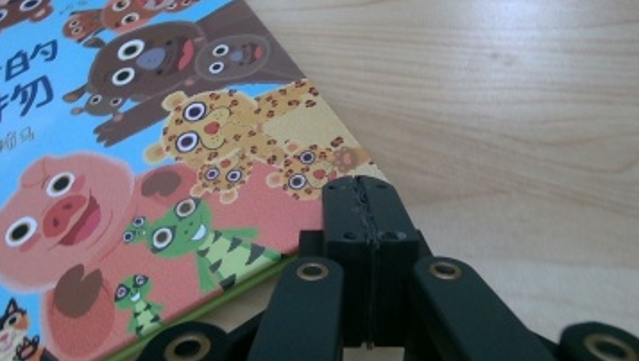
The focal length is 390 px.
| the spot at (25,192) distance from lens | 0.122m |
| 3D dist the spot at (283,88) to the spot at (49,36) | 0.124m |
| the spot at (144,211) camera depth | 0.108m |
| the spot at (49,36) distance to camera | 0.180m |
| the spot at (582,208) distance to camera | 0.118m |
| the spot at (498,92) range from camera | 0.147m |
